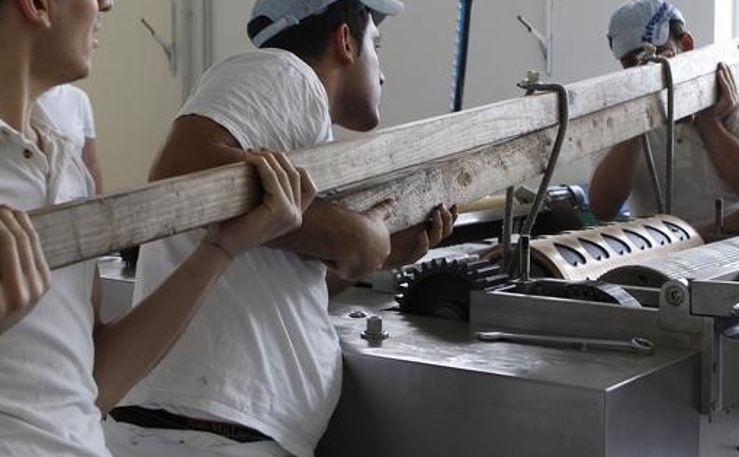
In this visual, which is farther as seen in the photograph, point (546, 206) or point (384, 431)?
point (546, 206)

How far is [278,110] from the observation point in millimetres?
1311

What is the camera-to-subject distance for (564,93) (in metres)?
1.71

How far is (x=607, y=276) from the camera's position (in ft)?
5.83

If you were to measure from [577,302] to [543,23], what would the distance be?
2.83 metres

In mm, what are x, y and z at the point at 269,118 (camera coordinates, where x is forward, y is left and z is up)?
(1301, 115, 127)

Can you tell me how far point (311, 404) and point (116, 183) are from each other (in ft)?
14.2

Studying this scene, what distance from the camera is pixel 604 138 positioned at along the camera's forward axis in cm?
193

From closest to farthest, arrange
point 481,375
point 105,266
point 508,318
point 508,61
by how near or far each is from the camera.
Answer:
1. point 481,375
2. point 508,318
3. point 105,266
4. point 508,61

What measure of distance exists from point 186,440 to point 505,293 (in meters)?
0.51

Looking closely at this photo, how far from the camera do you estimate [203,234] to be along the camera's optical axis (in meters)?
1.26

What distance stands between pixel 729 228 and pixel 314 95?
4.41 ft

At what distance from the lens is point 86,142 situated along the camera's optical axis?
277 cm

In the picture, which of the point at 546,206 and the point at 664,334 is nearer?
the point at 664,334

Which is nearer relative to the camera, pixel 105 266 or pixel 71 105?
pixel 105 266

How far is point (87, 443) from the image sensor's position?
3.30ft

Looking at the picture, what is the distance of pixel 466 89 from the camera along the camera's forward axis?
436 cm

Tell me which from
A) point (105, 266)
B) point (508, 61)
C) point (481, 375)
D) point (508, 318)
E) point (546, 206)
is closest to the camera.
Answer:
point (481, 375)

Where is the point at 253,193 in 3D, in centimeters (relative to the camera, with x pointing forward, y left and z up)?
(107, 11, 3)

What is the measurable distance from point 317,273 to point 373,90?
29cm

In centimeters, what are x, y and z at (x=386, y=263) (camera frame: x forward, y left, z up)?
(161, -2, -5)

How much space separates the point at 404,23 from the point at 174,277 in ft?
11.4

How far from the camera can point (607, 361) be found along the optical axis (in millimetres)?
1359
